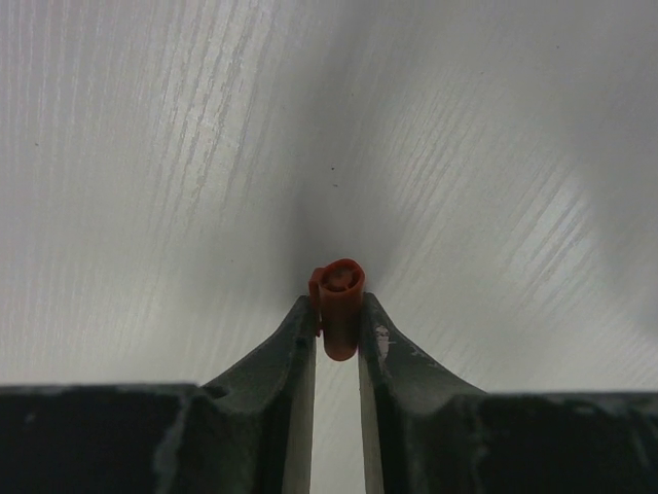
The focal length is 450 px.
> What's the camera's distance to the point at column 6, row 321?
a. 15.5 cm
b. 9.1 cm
a. 15.5 cm
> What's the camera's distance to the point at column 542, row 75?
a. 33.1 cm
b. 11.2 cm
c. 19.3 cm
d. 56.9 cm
b. 11.2 cm
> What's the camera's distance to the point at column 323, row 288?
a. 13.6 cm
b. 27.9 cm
a. 13.6 cm
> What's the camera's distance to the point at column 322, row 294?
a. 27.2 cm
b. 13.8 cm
b. 13.8 cm
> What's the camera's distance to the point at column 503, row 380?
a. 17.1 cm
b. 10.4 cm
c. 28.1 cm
a. 17.1 cm
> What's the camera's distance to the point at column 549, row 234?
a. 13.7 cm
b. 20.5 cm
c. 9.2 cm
a. 13.7 cm
